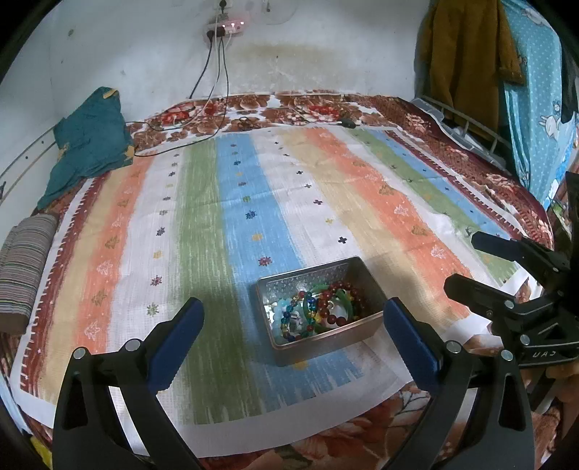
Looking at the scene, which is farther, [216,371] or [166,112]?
[166,112]

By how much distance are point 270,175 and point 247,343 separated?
399 mm

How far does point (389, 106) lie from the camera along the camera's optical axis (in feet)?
3.22

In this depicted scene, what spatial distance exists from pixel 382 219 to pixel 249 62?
3.078ft

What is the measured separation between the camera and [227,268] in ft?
1.11

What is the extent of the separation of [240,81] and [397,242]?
38.82 inches

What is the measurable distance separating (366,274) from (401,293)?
0.09 meters

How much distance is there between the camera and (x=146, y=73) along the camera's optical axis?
25.20 inches

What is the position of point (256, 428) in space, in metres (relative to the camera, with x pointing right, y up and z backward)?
(-0.039, -0.203, -0.170)

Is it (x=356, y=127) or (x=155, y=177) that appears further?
(x=356, y=127)

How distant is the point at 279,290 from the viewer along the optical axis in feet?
0.93

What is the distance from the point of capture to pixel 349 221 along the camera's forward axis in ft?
1.41

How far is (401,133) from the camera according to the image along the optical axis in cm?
88.0

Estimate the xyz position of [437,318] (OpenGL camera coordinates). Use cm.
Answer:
(22.5, -12.5, -27.7)

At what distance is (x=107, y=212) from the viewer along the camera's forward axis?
0.42m

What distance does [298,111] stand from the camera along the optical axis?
2.869ft

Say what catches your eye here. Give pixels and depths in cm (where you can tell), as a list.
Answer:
- striped rolled cloth [21, 271]
- teal garment [90, 141]
- small metal tin [351, 336]: 23.3 cm

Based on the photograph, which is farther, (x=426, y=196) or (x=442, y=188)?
(x=442, y=188)
